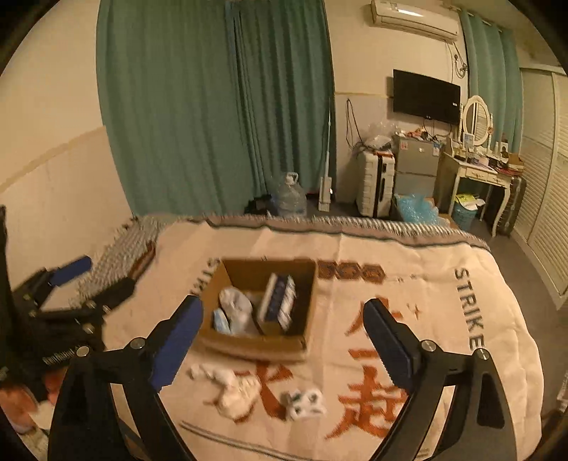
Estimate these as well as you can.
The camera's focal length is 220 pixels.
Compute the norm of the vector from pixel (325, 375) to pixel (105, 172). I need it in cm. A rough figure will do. Approximately 103 cm.
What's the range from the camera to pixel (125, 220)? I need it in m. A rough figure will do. Roughly 0.80 m from the viewpoint.
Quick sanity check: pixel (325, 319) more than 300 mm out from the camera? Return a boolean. true
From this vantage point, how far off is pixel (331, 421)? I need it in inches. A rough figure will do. 10 in from the camera.
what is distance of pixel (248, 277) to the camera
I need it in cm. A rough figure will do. Its depth is about 51 cm.
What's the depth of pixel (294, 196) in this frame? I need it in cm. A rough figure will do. It's 179 cm away.
